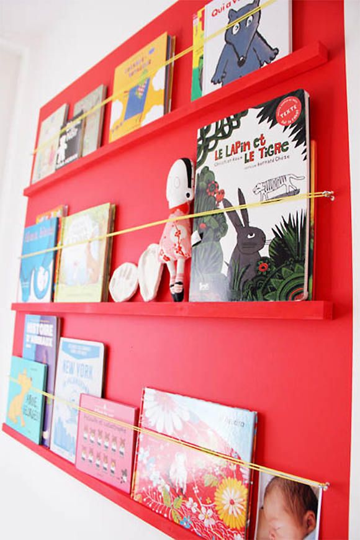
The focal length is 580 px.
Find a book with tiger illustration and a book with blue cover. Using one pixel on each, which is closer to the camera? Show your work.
Book with tiger illustration: pixel (264, 226), depth ~ 90.0 cm
Book with blue cover: pixel (43, 354), depth ~ 135.8 cm
Compare the depths: 90.0 < 135.8
Closer to the camera: book with tiger illustration
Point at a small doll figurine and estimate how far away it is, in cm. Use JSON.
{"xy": [180, 228], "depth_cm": 101.3}
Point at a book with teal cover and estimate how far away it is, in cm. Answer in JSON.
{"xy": [70, 390], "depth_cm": 124.7}
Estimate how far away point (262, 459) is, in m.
0.887
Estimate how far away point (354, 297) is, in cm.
82.0
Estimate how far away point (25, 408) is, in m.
1.380
